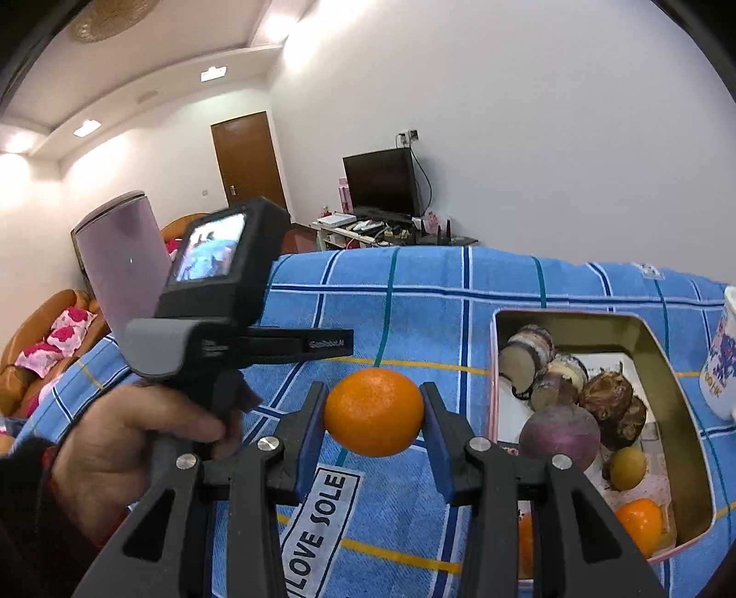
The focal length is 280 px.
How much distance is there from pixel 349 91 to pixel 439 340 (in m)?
2.416

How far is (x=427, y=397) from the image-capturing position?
106 mm

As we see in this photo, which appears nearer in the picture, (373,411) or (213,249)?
(373,411)

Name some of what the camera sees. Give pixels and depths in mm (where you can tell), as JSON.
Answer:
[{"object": "pink tin", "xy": [493, 350], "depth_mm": 185}, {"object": "small yellow fruit", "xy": [628, 467]}, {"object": "towel", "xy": [414, 304], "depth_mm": 282}, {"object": "white printed mug", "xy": [722, 364]}]

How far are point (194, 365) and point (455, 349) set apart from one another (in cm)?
21.8

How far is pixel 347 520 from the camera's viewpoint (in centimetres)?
13.7

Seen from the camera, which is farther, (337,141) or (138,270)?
(337,141)

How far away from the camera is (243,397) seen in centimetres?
13.2

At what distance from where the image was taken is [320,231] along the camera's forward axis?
247.2cm

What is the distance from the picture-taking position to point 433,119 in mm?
1319

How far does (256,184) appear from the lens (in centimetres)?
373.0

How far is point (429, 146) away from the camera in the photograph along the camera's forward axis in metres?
1.446

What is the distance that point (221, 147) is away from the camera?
3.202m

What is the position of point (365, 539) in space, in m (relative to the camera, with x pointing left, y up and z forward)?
(0.003, -0.127, 0.125)

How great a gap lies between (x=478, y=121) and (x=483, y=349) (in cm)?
139.0

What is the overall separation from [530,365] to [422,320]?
119 millimetres

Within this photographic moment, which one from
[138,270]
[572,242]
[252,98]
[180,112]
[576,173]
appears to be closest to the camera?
[138,270]

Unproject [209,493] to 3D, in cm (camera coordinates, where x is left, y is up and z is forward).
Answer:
(4.8, -5.3, 6.2)
